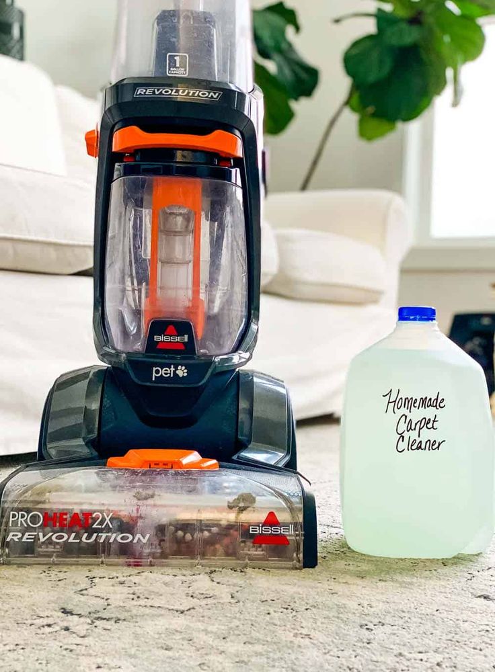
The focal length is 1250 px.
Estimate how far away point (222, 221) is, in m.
2.269
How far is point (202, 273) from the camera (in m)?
2.266
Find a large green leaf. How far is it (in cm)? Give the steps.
Position in the image: (399, 88)
Edge pixels: (376, 116), (424, 59)
Size in pixels = √((424 - 376)² + (116 - 59)²) = 75 px
Actual size ≈ 23.9 cm
Depth = focal length · actual size / size in pixels = 1250 · 23.9 / 75 = 398.3 cm
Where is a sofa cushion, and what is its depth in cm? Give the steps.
Position in the image: (327, 267)
Edge pixels: (280, 259), (385, 278)
Size in pixels = √((385 - 280)² + (278 - 259)²) = 107 px
Actual size ≈ 29.1 cm
Depth = focal length · actual size / size in pixels = 1250 · 29.1 / 107 = 340.0 cm
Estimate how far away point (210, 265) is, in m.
2.273
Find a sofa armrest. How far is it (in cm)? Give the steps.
Position in the image: (351, 222)
Edge pixels: (270, 195), (410, 244)
Size in pixels = √((410 - 270)² + (244 - 195)²) = 148 px
Actual size ≈ 44.6 cm
Depth = focal length · actual size / size in pixels = 1250 · 44.6 / 148 = 376.7 cm
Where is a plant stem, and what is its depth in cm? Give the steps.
Position in the image: (325, 142)
Edge pixels: (300, 190), (352, 87)
Size in pixels = √((352 - 300)² + (190 - 87)²) = 115 px
Actual size ≈ 42.0 cm
Depth = focal length · actual size / size in pixels = 1250 · 42.0 / 115 = 456.5 cm
